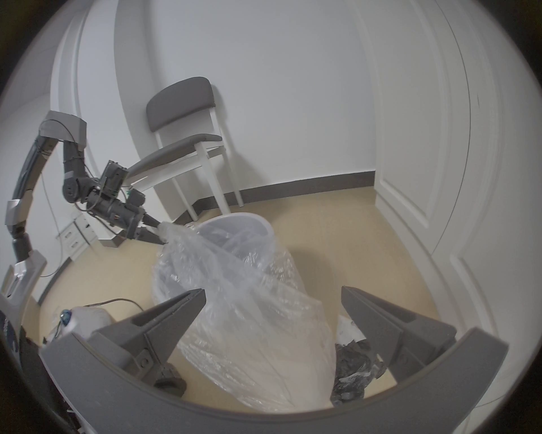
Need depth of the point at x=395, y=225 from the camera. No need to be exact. 44 cm
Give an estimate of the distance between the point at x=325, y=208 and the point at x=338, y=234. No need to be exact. 19 cm
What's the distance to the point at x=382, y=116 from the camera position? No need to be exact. 36 cm
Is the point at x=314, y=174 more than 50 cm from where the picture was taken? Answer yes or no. yes
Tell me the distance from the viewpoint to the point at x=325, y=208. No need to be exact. 68 cm
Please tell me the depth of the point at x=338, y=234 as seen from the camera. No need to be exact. 53 cm
